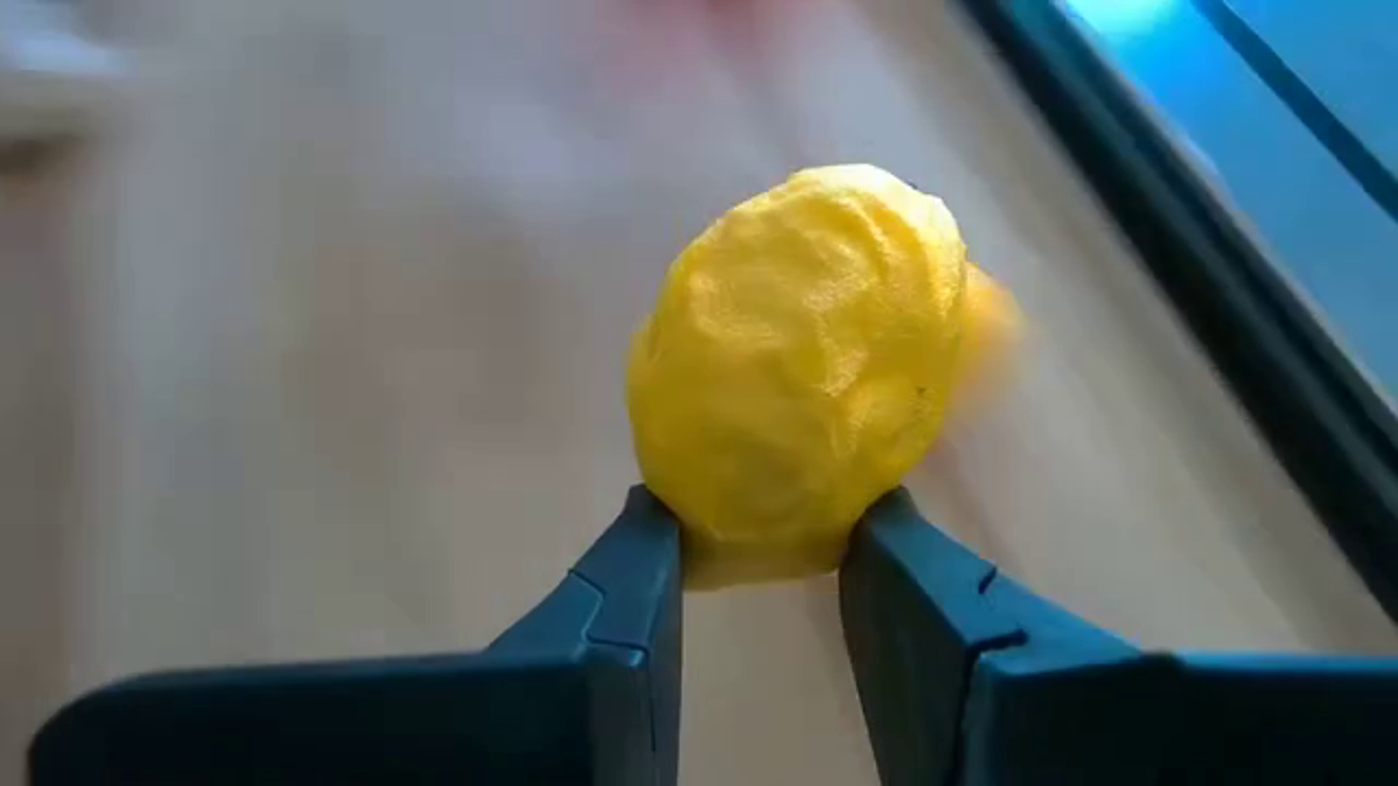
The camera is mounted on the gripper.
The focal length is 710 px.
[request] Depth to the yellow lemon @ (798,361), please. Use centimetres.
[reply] 8.8
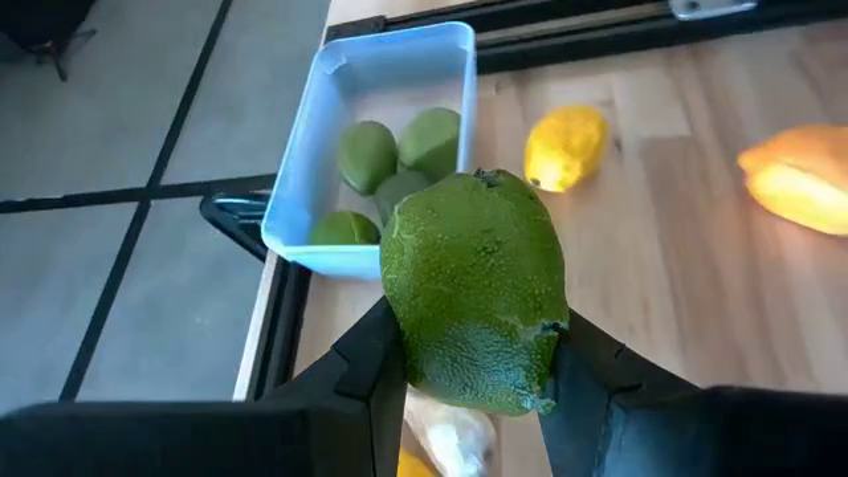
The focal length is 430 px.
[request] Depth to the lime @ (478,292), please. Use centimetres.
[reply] 7.7
